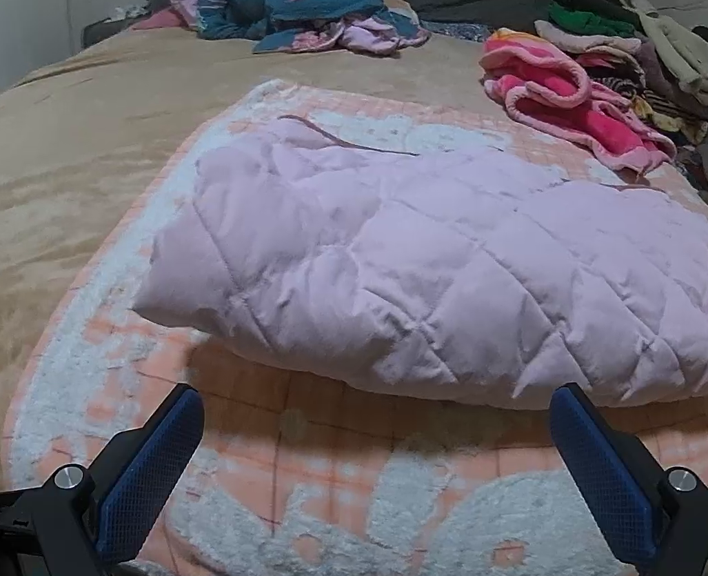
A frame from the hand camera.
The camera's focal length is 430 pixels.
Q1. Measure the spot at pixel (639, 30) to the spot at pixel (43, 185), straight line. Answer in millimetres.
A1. about 2234 mm

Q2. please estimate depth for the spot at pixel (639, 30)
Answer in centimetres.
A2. about 136.1 cm

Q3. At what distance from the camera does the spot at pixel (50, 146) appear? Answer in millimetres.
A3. about 579 mm

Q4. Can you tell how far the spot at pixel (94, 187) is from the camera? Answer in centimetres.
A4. about 48.0 cm

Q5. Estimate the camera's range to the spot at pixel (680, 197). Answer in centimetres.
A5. about 66.0 cm

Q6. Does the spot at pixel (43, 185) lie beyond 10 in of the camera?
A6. yes

